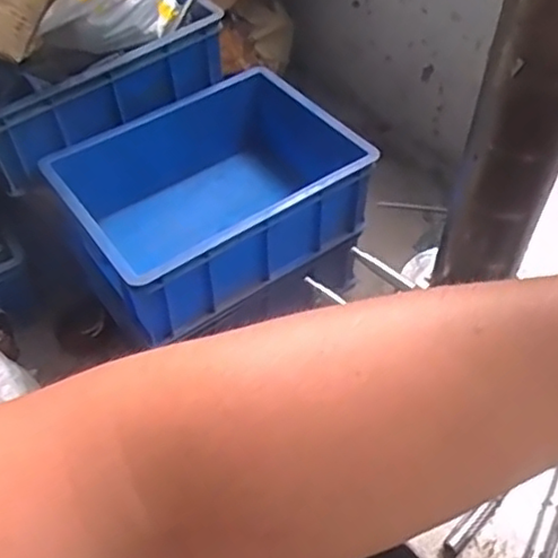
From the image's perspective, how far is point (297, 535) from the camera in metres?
0.232

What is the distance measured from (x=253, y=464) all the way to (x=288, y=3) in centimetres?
125.0

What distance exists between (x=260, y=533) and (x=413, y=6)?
1145mm

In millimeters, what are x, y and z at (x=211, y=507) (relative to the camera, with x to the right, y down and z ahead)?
(-22, 74, 222)

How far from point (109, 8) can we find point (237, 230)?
1.160 ft

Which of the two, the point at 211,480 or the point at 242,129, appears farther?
the point at 242,129

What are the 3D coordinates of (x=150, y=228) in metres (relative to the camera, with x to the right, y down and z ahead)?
(-0.209, -0.083, 1.095)

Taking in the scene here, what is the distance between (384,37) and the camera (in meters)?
1.285

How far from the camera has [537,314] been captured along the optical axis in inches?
10.01

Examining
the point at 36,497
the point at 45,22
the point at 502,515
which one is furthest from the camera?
the point at 45,22

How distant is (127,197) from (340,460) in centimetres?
89.7

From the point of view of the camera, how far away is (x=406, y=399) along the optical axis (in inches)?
9.09

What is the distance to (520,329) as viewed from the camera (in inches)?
9.82

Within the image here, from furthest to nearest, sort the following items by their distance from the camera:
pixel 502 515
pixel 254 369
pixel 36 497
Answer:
pixel 502 515
pixel 254 369
pixel 36 497

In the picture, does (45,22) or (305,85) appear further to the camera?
(305,85)

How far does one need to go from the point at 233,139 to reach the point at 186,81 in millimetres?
125

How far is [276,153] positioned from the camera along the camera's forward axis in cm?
111.5

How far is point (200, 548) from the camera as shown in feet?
0.778

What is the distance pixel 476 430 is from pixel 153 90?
0.863m

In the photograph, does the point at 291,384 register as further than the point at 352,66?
No

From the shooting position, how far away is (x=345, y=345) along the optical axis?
0.792 feet

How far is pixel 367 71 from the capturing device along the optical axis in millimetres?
1364

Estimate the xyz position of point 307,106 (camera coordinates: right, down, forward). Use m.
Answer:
(0.046, -0.279, 1.082)
